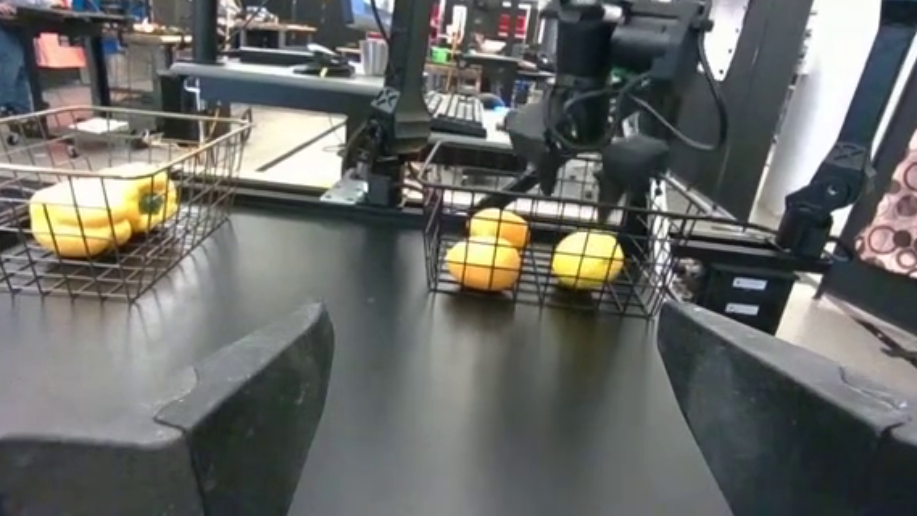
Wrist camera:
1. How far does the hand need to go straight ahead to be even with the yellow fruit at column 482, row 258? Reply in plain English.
Along where the gripper points, the separation between its tips and the yellow fruit at column 482, row 258 is 406 mm.
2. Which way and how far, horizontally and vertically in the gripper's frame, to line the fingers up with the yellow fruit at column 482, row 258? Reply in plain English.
Aligning the claw with the yellow fruit at column 482, row 258 in the gripper's own frame takes 20 mm to the right and 156 mm down.
